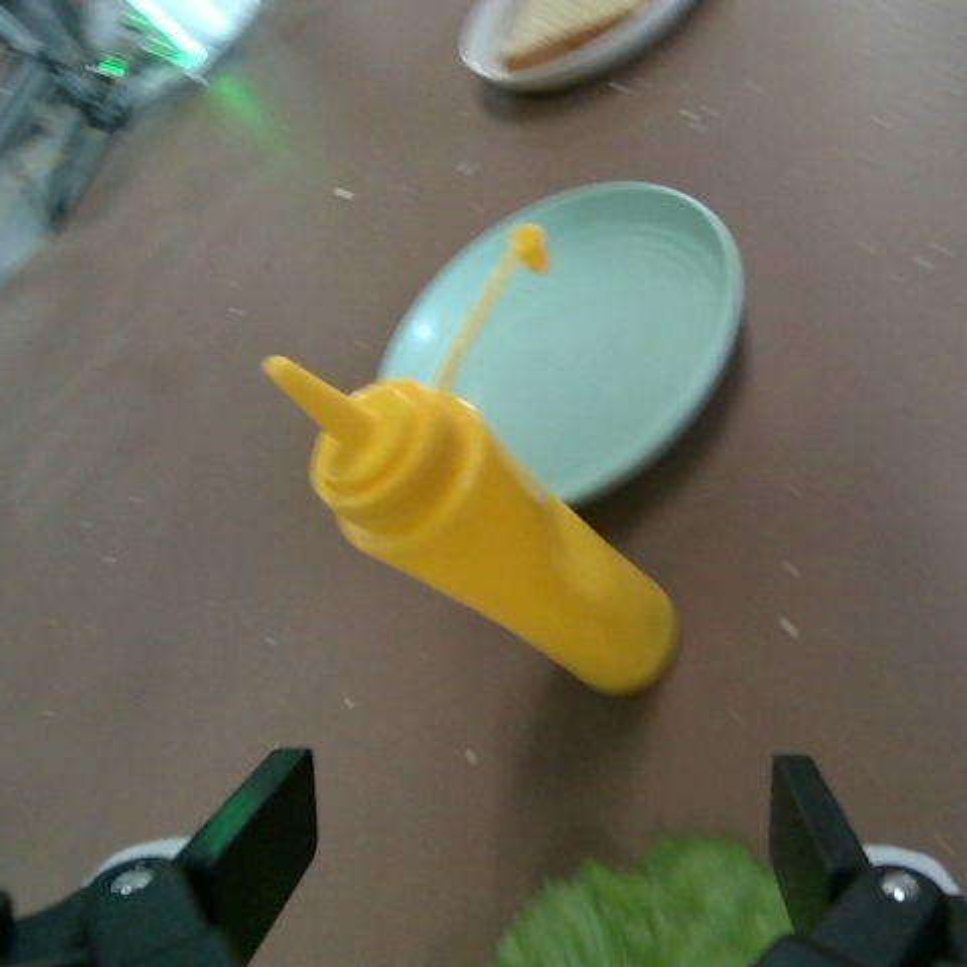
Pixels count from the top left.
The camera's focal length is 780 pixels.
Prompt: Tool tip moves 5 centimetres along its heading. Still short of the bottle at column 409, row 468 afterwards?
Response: no

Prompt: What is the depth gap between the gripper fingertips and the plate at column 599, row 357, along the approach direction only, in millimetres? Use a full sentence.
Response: The approach depth from the fingertips to the plate at column 599, row 357 is about 229 millimetres.

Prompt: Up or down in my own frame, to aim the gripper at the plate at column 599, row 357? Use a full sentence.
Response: In the gripper frame, pointing straight at the plate at column 599, row 357 requires the gripper to move up.

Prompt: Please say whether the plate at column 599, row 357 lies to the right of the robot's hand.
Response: yes

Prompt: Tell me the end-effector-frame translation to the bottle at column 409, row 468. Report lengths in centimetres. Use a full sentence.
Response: The TCP reaches the bottle at column 409, row 468 after a tool-frame translation of 3.4 centimetres to the left, 6.1 centimetres up and 2.9 centimetres forward.

